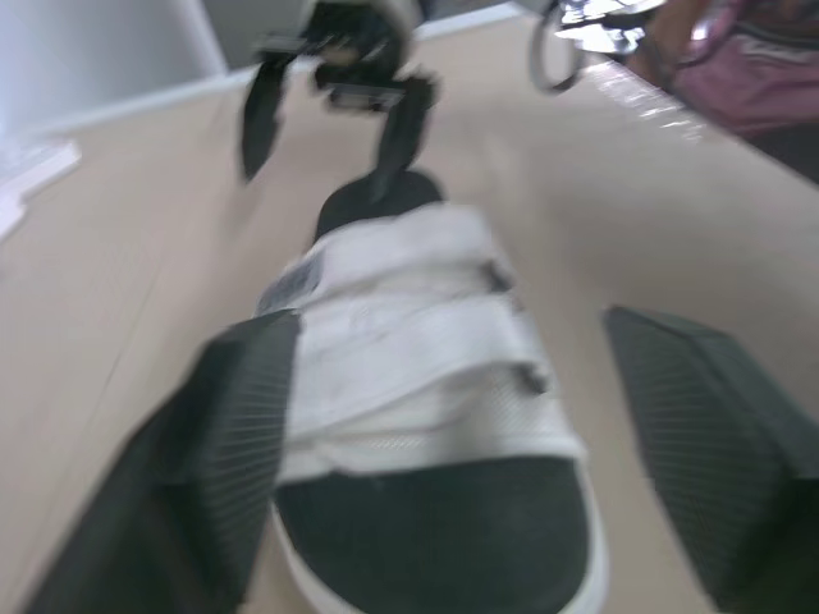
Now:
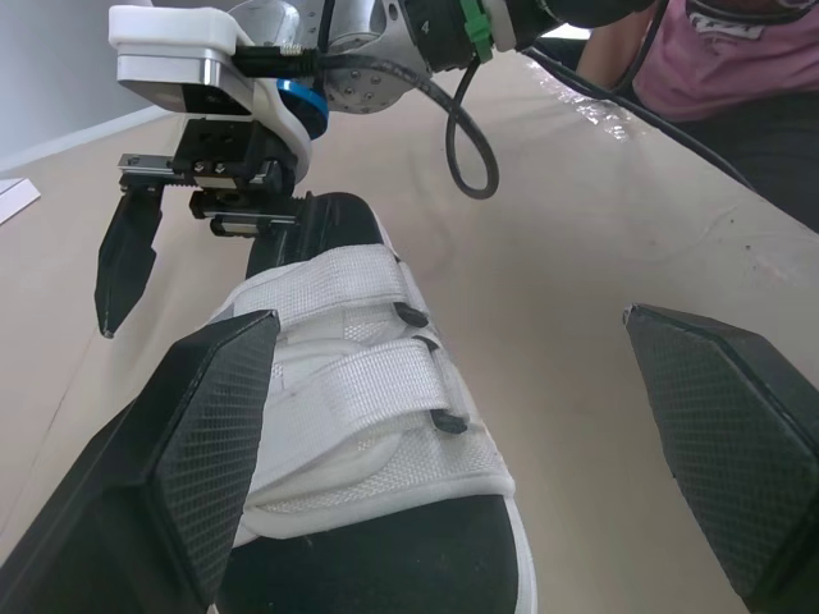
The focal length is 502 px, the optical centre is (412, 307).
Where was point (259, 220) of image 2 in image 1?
moved
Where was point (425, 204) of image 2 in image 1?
[493, 193]
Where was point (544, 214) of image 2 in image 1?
[623, 211]
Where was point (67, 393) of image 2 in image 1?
[116, 352]
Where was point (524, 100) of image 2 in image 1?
[588, 102]
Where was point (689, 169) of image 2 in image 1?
[775, 177]
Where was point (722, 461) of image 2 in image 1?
on the gripper
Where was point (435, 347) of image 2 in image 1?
moved
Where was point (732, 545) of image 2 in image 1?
on the gripper
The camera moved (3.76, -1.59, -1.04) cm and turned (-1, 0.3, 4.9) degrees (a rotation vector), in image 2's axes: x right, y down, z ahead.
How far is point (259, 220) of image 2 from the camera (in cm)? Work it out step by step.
Match in image 1: it moved, so can't triangulate
Estimated depth ~ 23.8 cm
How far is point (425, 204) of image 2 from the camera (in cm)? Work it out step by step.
Match in image 1: (493, 193)
Lens distortion: small
Corrected for the turn = (493, 193) rotated by (1, -0.3, -4.9) degrees = (480, 177)
Parallax in x = 480 - 425 = 55 px
Pixels from centre = 480 - 412 = 68 px
Depth = (focal length * move right - pixels from centre * move ahead) / parallax = (502 * 3.76 - 68 * (-1.04)) / 55 = (1887.52 - (-70.72)) / 55 = 1958.24 / 55 = 35.6 cm
